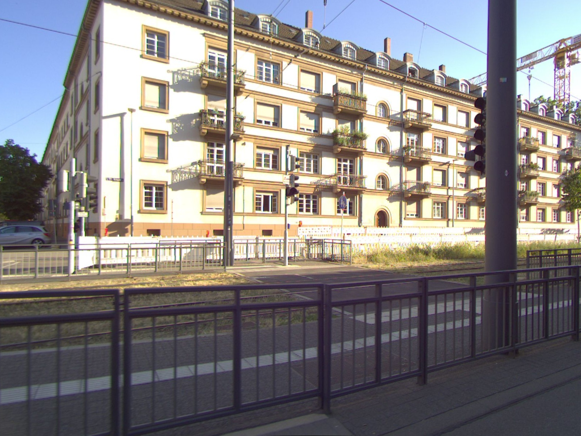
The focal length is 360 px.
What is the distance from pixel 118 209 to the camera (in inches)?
895

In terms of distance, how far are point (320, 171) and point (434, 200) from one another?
14.1 m

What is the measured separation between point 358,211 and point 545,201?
30371 mm

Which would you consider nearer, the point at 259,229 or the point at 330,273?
the point at 330,273

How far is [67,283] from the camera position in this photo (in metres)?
9.29

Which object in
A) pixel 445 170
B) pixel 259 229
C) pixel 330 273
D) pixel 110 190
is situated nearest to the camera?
pixel 330 273

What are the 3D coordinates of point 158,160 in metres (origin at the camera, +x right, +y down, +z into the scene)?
(-8.47, -3.60, 23.76)

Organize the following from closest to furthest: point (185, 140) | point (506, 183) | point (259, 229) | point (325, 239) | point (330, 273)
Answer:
point (506, 183) < point (330, 273) < point (325, 239) < point (185, 140) < point (259, 229)

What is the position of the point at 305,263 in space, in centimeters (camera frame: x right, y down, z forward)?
(58, 165, 1334)

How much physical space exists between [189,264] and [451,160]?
104 feet

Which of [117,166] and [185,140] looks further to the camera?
[185,140]

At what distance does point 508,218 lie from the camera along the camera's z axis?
158 inches

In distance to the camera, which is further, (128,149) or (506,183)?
(128,149)

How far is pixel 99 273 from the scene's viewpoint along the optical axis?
10733 mm

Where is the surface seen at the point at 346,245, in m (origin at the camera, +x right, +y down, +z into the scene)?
(2.68, 1.26, 16.72)

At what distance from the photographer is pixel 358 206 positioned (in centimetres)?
3093

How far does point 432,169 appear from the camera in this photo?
3541 centimetres

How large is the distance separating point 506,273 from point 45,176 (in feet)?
195

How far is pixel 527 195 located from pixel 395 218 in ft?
68.9

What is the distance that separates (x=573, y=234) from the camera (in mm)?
25567

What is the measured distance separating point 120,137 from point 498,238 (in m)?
23.3

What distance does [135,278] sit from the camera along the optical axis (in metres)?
10.1

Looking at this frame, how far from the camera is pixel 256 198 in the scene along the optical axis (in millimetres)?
27048
